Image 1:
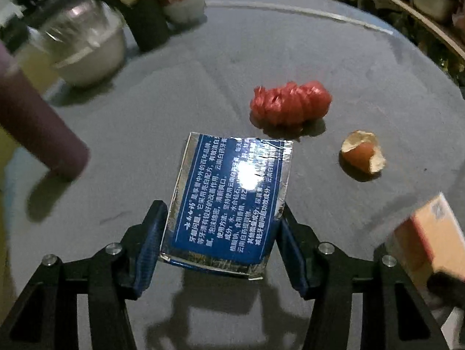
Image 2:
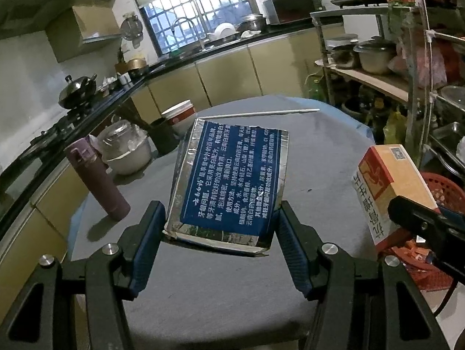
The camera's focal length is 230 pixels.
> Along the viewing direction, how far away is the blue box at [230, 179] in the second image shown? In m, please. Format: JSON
{"answer_m": 0.109}
